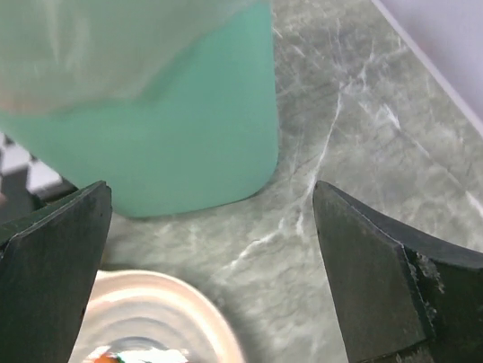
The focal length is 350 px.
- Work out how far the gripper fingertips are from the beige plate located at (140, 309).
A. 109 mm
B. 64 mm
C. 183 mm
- C
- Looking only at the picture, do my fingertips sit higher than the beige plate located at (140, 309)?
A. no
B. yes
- B
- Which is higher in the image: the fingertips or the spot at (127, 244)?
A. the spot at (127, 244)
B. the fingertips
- B
